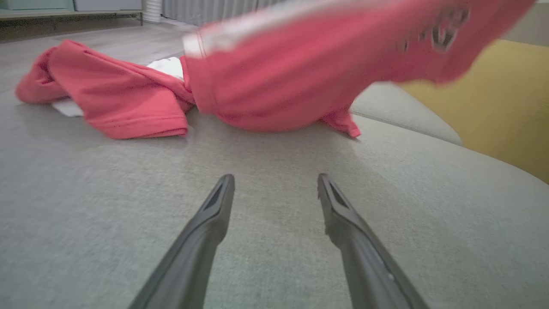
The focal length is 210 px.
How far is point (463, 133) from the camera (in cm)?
74.2
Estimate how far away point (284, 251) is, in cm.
15.7
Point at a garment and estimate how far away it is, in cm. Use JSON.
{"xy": [134, 100], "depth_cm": 20.8}
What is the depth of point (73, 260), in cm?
12.1
